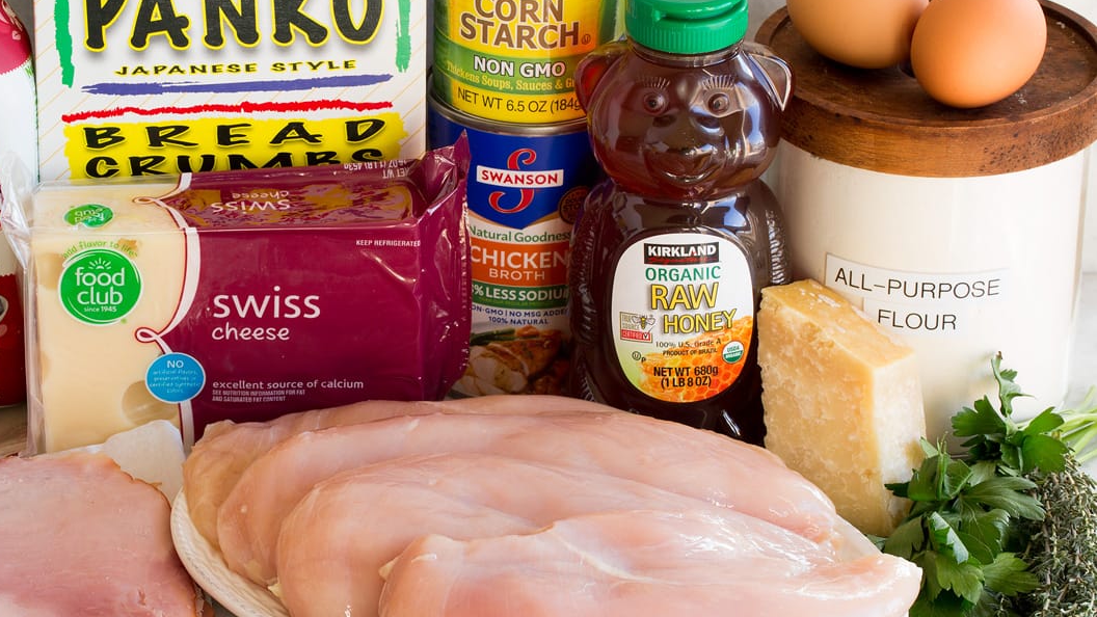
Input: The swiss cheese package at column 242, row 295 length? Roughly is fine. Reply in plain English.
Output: Tip to tip, the swiss cheese package at column 242, row 295 measures about 17 cm.
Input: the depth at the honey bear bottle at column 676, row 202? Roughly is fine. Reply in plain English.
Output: Judging by eye, the honey bear bottle at column 676, row 202 is 102 cm from the camera.
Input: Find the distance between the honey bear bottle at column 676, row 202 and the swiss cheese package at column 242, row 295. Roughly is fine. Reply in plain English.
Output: The honey bear bottle at column 676, row 202 and the swiss cheese package at column 242, row 295 are 17 cm apart.
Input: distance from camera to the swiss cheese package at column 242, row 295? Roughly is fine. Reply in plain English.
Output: The range from the camera to the swiss cheese package at column 242, row 295 is 103 cm.
